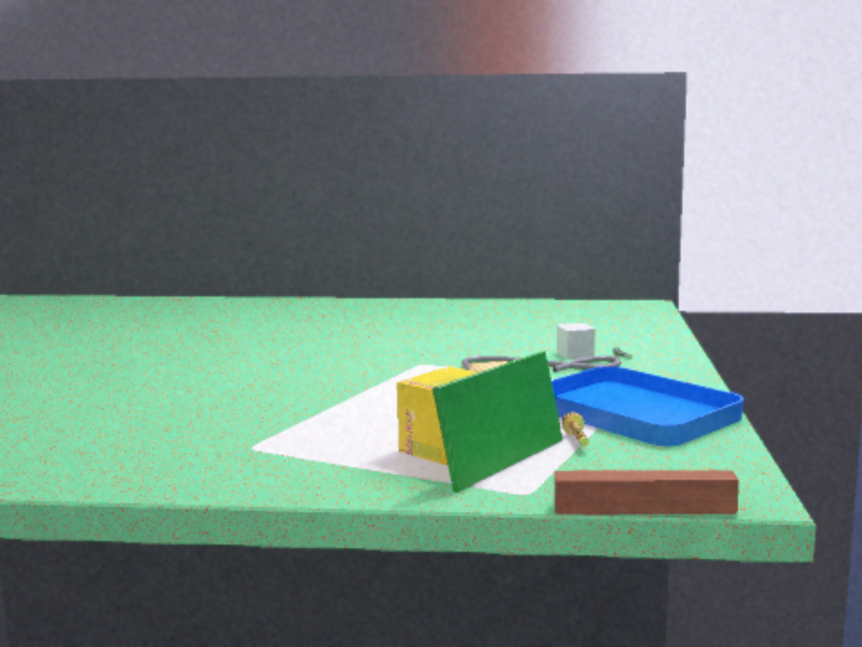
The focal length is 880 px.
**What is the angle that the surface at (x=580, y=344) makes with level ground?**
90 deg

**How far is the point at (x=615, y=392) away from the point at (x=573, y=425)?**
14cm

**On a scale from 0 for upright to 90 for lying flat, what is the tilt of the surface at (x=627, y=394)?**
89 deg

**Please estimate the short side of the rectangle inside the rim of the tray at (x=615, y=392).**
12cm

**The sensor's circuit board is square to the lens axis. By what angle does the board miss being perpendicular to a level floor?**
12 deg

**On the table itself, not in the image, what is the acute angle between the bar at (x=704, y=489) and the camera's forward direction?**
86 deg

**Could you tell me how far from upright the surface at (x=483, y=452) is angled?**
14 deg

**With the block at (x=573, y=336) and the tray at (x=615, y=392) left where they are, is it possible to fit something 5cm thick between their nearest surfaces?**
yes

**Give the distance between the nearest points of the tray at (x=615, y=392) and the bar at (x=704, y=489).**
11cm

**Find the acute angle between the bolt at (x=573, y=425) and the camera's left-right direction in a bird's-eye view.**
87 deg

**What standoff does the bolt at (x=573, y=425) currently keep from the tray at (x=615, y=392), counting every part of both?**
2cm

